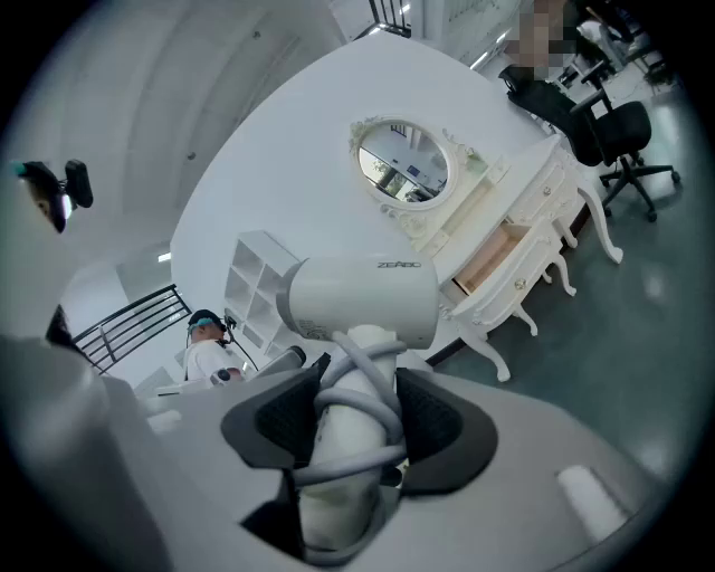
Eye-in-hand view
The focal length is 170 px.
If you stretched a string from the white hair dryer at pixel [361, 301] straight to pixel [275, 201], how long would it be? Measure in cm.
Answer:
Pixel [275, 201] lies at a distance from the white hair dryer at pixel [361, 301] of about 134.0 cm.
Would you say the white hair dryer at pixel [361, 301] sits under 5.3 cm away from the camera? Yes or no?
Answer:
No
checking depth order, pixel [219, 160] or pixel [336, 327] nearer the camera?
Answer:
Of pixel [219, 160] and pixel [336, 327], the shallower in depth is pixel [336, 327].
